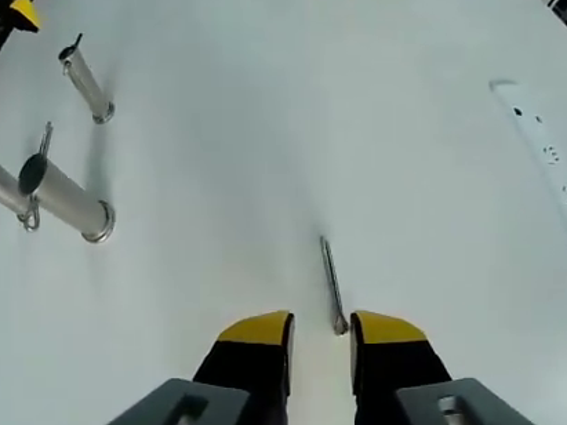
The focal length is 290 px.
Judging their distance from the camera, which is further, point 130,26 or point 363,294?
point 130,26

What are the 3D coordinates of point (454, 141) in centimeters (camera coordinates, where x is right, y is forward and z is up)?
(12.3, 18.0, 4.9)

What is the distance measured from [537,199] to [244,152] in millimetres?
227

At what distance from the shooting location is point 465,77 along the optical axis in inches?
8.14

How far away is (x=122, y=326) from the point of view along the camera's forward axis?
13.0 centimetres

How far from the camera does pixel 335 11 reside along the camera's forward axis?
22.4 cm

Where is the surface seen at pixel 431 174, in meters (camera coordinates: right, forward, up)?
(0.094, 0.169, 0.023)

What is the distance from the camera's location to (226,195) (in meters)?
0.16

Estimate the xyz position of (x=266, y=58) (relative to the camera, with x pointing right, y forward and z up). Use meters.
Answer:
(-0.014, 0.195, 0.113)

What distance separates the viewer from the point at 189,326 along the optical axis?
134 mm

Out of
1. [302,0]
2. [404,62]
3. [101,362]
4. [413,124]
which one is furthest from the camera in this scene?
[302,0]

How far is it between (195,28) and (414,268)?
248 millimetres

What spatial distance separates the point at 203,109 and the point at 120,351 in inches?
6.04

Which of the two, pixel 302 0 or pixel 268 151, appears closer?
pixel 268 151

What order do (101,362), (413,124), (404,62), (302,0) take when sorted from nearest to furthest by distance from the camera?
(101,362), (413,124), (404,62), (302,0)

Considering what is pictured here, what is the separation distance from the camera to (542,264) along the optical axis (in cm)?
15.1

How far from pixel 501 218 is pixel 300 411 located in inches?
6.91

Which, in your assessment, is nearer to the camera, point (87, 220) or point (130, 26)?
point (87, 220)

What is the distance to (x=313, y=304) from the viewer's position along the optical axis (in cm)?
14.1

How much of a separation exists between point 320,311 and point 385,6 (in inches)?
11.63

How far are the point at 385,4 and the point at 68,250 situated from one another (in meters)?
0.35

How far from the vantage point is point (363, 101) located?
0.610 ft

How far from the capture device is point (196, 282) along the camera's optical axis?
14.1 cm
